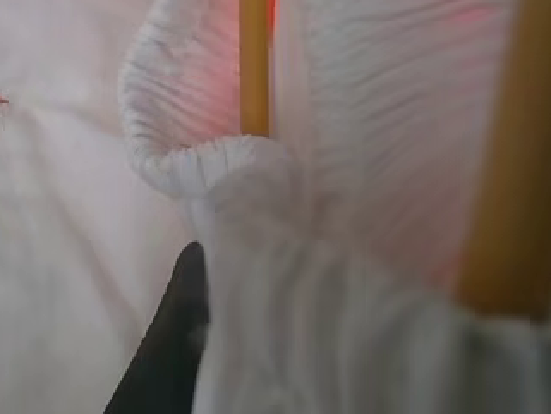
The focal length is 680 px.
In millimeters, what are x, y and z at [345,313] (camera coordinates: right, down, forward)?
(9, 13, 87)

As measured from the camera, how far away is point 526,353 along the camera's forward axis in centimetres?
8.4

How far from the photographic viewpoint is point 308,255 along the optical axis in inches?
3.47

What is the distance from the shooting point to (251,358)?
2.92 inches

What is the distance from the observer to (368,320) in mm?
87

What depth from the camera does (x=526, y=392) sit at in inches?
3.17

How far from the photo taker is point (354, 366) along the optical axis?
8.1 centimetres

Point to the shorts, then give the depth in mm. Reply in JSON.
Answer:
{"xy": [375, 368], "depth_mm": 81}

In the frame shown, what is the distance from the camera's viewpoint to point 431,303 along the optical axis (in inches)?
3.45

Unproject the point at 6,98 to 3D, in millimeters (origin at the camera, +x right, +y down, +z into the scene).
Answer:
(-69, -28, 168)

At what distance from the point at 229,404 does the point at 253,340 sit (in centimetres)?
1.1

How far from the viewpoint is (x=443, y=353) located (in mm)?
81

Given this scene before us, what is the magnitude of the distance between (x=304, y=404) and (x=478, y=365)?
0.02m
